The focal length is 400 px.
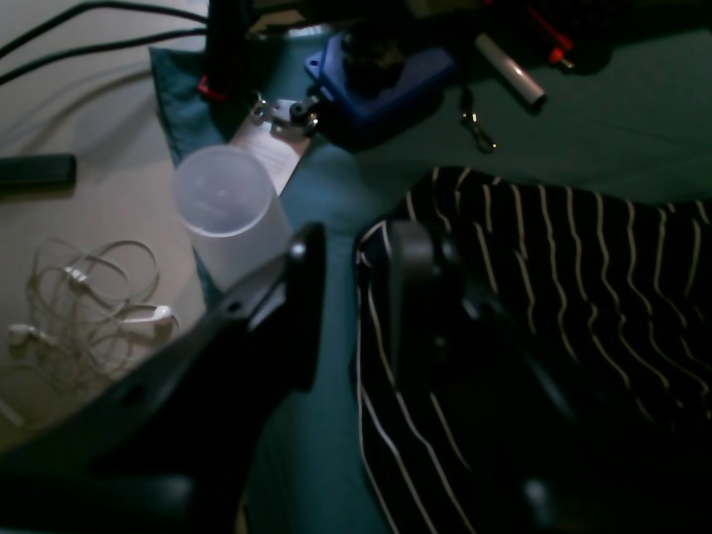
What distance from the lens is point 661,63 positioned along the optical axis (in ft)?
1.450

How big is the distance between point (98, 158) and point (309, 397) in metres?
0.294

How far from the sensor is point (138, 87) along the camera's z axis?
0.402 m

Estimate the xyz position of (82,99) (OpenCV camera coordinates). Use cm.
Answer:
(-26.4, -16.2, 39.6)

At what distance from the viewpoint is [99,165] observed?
0.378 m

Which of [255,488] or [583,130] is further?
[583,130]

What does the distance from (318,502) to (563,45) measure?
19.66 inches

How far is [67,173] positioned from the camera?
1.199 ft

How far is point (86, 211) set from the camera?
0.366 m

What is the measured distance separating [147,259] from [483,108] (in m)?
0.356

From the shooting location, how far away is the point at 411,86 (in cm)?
37.8

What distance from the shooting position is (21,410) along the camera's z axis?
321mm

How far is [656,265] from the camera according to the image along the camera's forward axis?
1.189 feet

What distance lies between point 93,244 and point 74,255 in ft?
0.059

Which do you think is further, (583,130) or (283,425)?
(583,130)

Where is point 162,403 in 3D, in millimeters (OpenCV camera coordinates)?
(-29, 20, 61)

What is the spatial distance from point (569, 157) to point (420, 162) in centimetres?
15.6

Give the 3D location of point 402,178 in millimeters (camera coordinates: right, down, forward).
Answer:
(45, -86, 392)

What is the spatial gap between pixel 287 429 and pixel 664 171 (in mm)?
447

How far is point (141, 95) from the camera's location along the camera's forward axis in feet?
1.314
